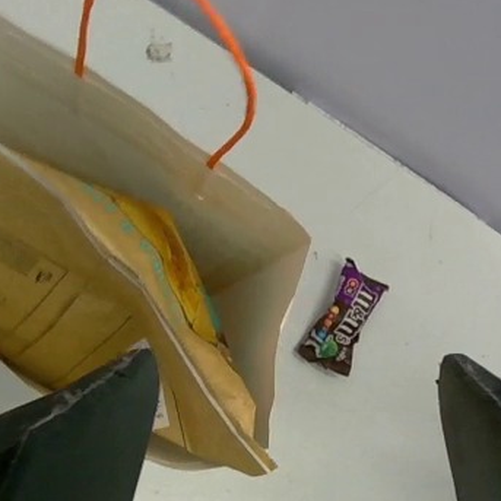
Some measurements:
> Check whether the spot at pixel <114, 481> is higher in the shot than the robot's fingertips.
No.
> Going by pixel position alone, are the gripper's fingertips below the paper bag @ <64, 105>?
Yes.
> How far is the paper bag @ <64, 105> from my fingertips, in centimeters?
The gap is 23.1 cm.
